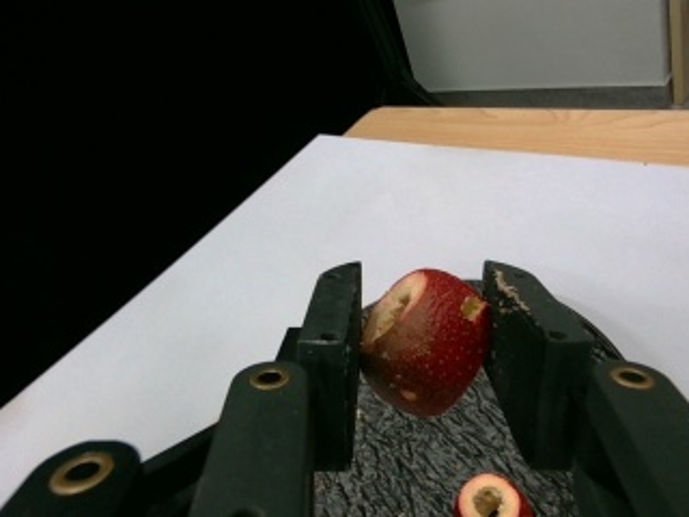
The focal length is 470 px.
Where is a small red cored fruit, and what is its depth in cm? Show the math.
Pixel: (425, 337)
Edges: (370, 310), (477, 371)
Span in the image = √((477 − 370)² + (371 − 310)²) = 123 px
Actual span ≈ 2.4 cm
Depth = focal length × actual span / span in the image = 470 × 2.4 / 123 = 9.2 cm
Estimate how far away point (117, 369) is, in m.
0.425
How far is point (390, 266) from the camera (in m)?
0.367
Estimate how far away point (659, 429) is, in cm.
5.4
